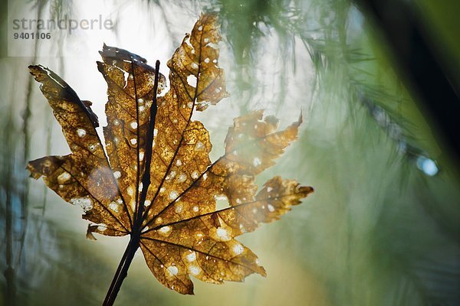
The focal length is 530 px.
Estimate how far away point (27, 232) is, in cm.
16.5
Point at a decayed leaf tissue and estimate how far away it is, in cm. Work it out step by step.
Position in the image: (168, 164)
Opposite edges: (39, 65), (264, 274)
Apparent size = sqrt((264 - 39)^2 + (274 - 65)^2) = 307 px
Actual size: about 8.0 cm
Distance = focal length * actual size / apparent size = 530 * 8.0 / 307 = 13.8 cm
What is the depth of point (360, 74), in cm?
15.6
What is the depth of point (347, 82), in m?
0.16
